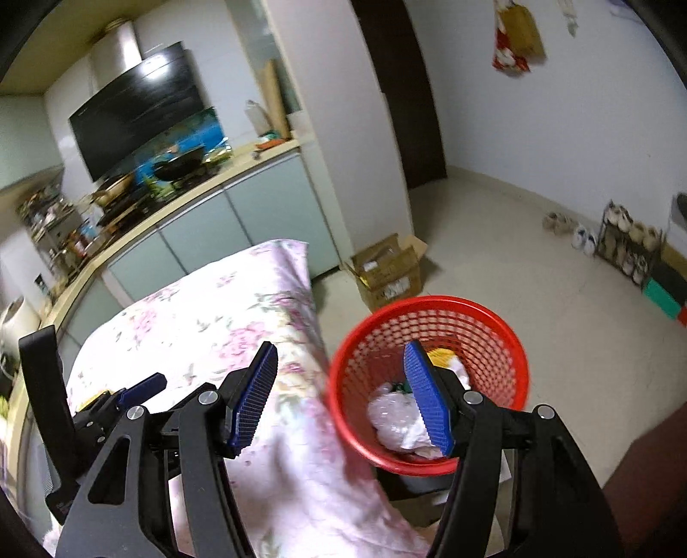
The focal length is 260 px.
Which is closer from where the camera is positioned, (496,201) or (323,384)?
(323,384)

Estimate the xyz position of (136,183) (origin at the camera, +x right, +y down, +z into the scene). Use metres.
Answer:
(-1.140, -0.548, 1.073)

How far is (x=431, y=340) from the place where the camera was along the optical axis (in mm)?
337

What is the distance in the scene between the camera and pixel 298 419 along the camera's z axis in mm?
219

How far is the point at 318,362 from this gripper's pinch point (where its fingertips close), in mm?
179

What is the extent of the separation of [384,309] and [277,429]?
0.181 metres

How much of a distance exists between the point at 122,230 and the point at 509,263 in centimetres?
205.4

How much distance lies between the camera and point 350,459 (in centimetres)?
20.3

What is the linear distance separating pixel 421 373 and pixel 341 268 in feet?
4.621

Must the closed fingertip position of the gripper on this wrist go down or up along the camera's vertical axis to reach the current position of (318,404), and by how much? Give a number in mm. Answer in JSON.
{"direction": "down", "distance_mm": 84}

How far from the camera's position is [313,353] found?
1.004 feet

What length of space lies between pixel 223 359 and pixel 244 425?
26.0 cm

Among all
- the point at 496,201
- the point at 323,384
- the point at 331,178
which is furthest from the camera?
the point at 496,201

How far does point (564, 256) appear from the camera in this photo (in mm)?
1052

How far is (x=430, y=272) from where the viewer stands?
128.8cm

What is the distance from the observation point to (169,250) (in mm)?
1040

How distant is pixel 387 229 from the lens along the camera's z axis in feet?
3.779

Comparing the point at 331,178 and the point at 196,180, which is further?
the point at 196,180

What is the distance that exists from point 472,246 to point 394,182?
24.97 inches

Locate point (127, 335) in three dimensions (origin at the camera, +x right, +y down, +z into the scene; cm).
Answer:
(-44.8, 11.2, 41.3)

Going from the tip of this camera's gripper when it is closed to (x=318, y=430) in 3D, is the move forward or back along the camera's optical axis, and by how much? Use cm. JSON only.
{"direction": "forward", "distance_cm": 8.4}

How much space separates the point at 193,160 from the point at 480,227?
1.670 metres

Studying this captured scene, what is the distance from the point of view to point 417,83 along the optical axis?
160.4 centimetres

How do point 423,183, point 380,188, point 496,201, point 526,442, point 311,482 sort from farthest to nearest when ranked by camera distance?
1. point 423,183
2. point 496,201
3. point 380,188
4. point 311,482
5. point 526,442

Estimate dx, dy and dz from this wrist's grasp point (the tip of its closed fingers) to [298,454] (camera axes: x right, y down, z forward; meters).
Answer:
(-0.038, 0.111, 0.060)

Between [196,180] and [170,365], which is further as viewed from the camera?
[196,180]

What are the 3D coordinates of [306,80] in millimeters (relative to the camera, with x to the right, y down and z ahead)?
(-116, -684, 701)
